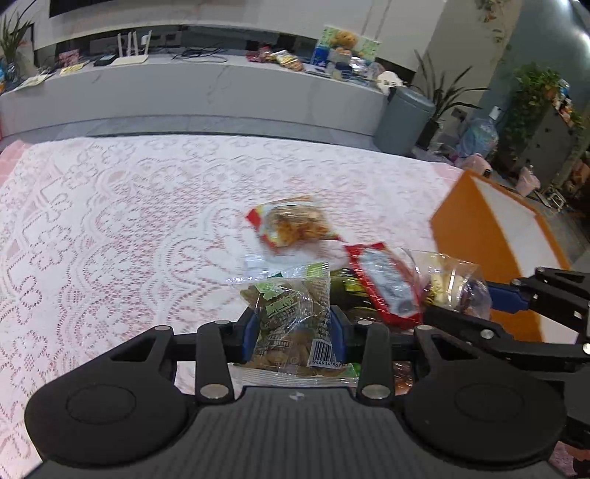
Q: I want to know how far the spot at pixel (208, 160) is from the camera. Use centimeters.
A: approx. 38.9 cm
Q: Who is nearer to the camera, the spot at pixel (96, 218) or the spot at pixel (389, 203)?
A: the spot at pixel (96, 218)
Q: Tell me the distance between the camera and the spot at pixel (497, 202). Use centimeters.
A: approx. 36.4 cm
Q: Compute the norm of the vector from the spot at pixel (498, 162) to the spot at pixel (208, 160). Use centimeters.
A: approx. 270.7 cm
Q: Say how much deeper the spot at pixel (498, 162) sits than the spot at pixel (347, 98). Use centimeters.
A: approx. 64.8 cm
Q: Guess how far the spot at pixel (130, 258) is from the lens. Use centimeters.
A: approx. 25.2 cm
